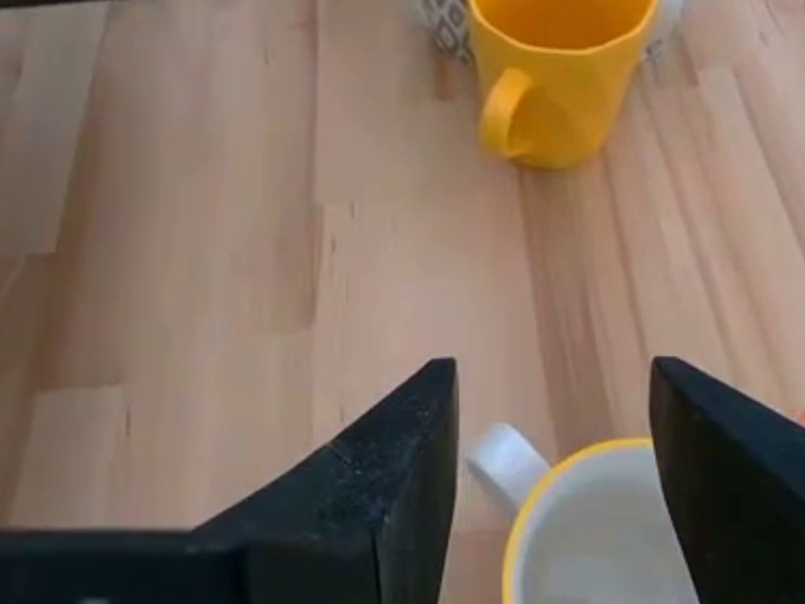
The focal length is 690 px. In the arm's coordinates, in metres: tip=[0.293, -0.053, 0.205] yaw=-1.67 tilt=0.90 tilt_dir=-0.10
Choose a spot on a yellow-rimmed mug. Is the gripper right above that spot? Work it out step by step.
Yellow-rimmed mug: at (598, 549)
Spot straight below the gripper: (541, 519)
Offset right in the image ≈ 0.019 m
Offset up in the image ≈ -0.005 m
Image right, in the arm's axes = (cos(yaw), sin(yaw)) = (cos(-1.67), sin(-1.67)) = (-0.099, -0.995)
Image up, in the arm's axes = (-sin(yaw), cos(yaw)) = (0.995, -0.099)
Move = offset right * image right + offset up * image up = 0.019 * (-0.099, -0.995) + (-0.005) * (0.995, -0.099) = (-0.007, -0.018) m
Goal = tip + move = (0.293, -0.053) + (-0.007, -0.018) = (0.286, -0.071) m
Distance to move = sqrt((-0.007)^2 + (-0.018)^2) = 0.019 m
Lined up (within 0.02 m)? 0.019 < 0.02, so yes
